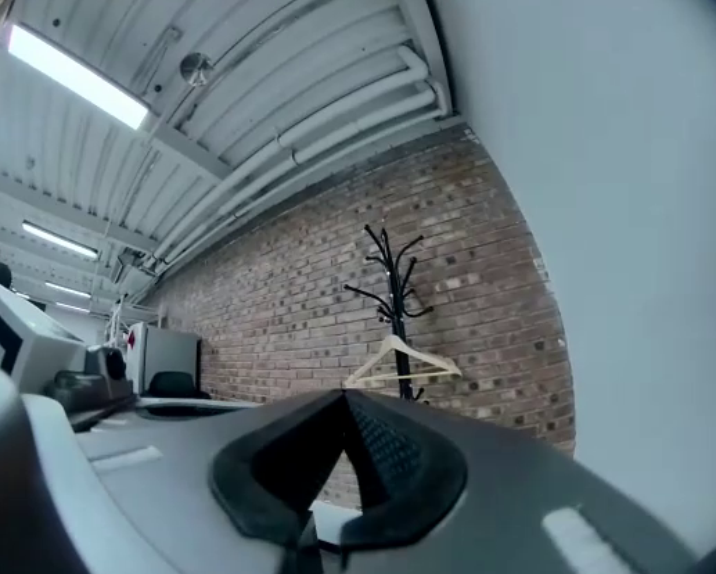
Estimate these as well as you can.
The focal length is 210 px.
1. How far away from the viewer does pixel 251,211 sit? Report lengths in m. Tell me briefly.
It's about 1.73 m away.
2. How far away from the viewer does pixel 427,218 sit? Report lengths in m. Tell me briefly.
It's about 1.06 m away.
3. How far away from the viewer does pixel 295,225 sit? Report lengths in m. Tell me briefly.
It's about 1.47 m away.
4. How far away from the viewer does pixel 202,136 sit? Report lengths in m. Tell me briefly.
It's about 1.22 m away.
